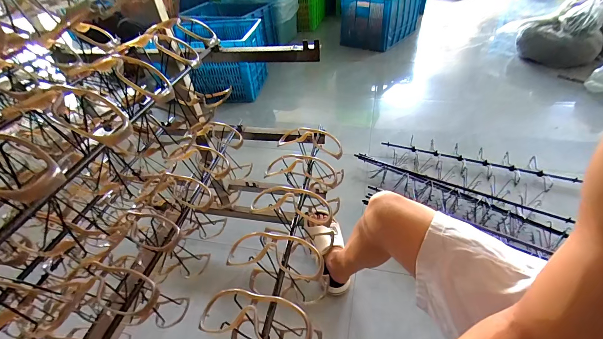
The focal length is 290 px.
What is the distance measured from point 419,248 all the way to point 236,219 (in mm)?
721

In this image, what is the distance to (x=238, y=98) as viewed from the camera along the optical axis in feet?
8.14

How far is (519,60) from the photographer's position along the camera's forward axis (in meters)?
2.14

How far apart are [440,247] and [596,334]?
22.1cm

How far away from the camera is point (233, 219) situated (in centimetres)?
106.2

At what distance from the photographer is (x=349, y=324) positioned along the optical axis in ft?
2.78

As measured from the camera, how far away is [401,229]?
50.6 centimetres

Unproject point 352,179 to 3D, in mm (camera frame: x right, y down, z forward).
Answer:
(242, 46, 1397)

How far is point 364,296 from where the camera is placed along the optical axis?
905 millimetres

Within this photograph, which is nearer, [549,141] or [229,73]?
[549,141]

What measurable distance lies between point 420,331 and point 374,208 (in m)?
0.51

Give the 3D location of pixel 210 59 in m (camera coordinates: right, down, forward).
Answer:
(-0.223, -0.269, 0.712)

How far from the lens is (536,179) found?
1184 millimetres

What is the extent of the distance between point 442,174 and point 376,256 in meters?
0.74

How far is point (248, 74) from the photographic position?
2.42 m

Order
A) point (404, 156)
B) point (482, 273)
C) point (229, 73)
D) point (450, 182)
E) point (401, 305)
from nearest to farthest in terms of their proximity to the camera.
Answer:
point (482, 273) < point (401, 305) < point (450, 182) < point (404, 156) < point (229, 73)

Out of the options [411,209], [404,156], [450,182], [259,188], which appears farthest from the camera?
[404,156]

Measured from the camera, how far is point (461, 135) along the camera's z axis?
1.58 meters

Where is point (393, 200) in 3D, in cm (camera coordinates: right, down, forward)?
(17.0, 5.7, 53.6)

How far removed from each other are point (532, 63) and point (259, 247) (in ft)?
7.77

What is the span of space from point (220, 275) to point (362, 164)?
31.78 inches

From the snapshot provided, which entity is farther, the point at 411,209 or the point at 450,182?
the point at 450,182

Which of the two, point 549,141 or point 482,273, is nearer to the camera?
point 482,273
